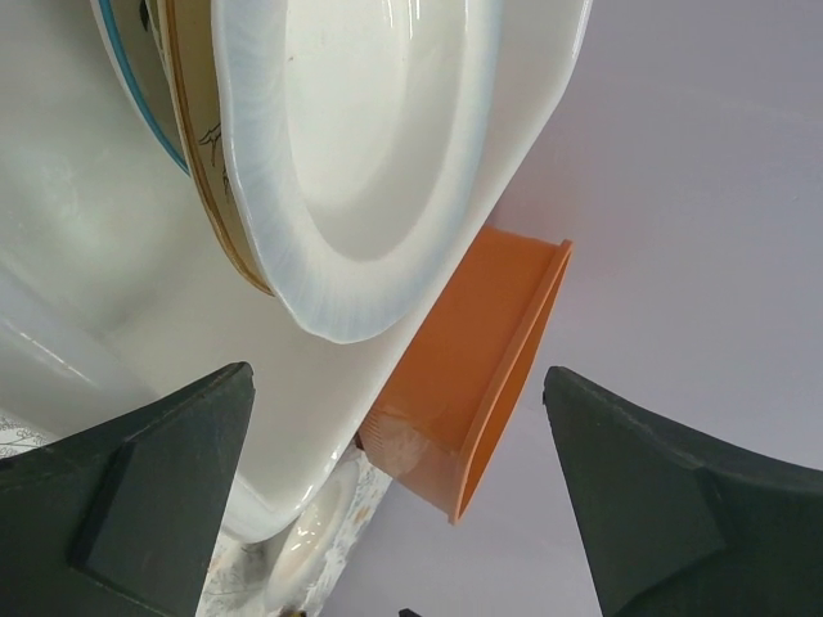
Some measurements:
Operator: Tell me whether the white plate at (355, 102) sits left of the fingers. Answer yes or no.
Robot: yes
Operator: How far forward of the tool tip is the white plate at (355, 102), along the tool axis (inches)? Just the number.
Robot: 5.4
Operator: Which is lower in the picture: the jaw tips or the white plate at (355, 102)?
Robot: the jaw tips
